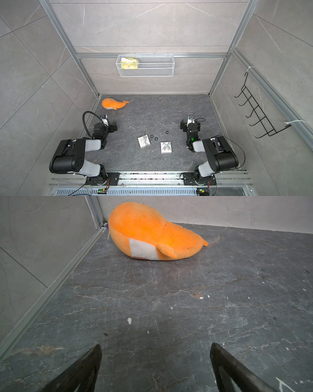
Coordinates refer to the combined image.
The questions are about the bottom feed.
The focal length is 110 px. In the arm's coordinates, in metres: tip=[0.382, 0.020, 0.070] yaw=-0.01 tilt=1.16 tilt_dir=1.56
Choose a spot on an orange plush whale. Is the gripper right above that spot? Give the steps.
Orange plush whale: pixel (152, 230)
Where the gripper would land: (156, 363)
Error right in the image ≈ -0.005 m
Error up in the image ≈ 0.180 m
Image right, in the arm's axes = (cos(yaw), sin(yaw)) = (cos(-0.01), sin(-0.01)) = (1.000, -0.010)
Image up, in the arm's axes = (-sin(yaw), cos(yaw)) = (0.010, 1.000)
Move = error right · image right + error up · image up = -0.005 · (1.000, -0.010) + 0.180 · (0.010, 1.000) = (-0.003, 0.180) m
New position = tip + move = (0.382, 0.020) + (-0.003, 0.180) = (0.379, 0.200) m
Distance to move = √((-0.003)² + 0.180²) = 0.180 m
Lined up (within 0.02 m)? 0.180 ≥ 0.02, so no
